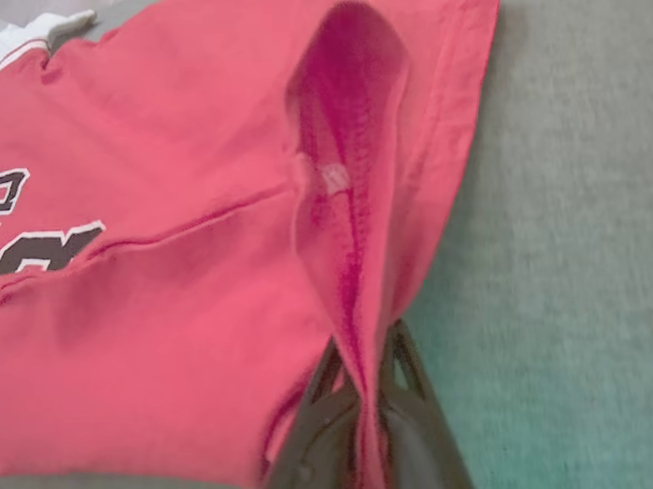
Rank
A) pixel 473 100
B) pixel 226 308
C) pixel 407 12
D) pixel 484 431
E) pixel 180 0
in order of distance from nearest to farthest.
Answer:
pixel 484 431
pixel 226 308
pixel 473 100
pixel 407 12
pixel 180 0

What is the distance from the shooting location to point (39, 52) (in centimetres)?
29.1

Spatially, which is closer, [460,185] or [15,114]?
[460,185]

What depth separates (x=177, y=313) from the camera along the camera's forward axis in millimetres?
151

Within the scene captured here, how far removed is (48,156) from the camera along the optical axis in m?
0.229

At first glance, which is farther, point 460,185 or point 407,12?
point 407,12

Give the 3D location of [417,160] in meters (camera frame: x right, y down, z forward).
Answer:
(0.029, -0.027, 0.152)

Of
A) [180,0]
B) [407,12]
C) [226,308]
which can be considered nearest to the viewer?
[226,308]

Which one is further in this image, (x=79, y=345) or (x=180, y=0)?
(x=180, y=0)

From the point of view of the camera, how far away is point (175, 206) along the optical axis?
6.65 inches

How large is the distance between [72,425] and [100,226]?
0.256 ft

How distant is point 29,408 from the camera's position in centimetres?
15.1

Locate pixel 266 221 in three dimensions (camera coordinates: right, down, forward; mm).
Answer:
(-19, -7, 149)

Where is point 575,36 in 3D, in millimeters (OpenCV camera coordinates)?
(96, -80, 179)

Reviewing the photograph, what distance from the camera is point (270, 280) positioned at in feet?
0.465

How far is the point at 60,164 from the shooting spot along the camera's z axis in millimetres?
222

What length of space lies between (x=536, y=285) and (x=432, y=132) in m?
0.062

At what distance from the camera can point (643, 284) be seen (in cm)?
12.6

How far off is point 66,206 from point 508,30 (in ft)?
0.643

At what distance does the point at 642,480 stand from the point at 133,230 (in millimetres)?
169

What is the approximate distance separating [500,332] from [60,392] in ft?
0.455

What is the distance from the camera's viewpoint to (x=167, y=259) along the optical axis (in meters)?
0.155

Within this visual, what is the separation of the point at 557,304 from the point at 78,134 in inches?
8.51
